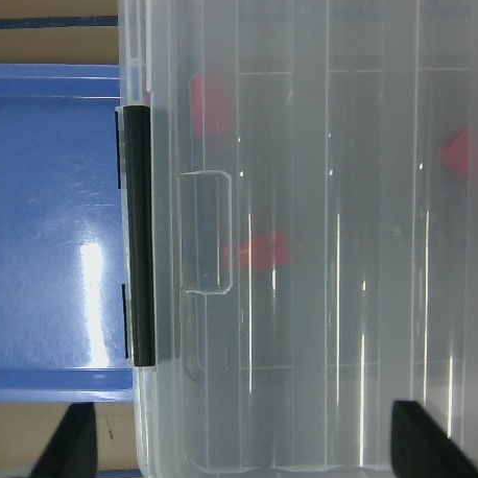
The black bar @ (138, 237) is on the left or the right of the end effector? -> left
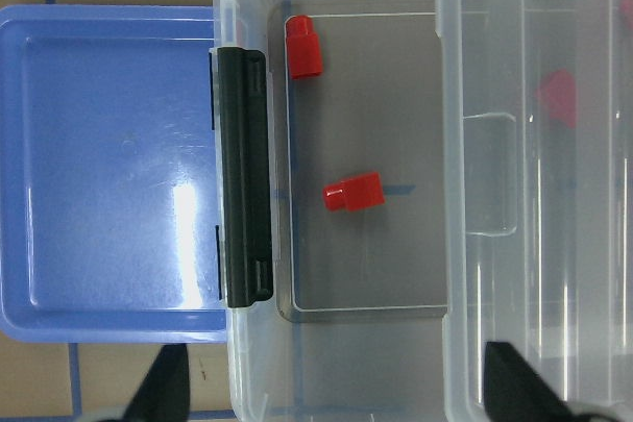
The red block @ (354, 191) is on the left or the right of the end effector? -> right
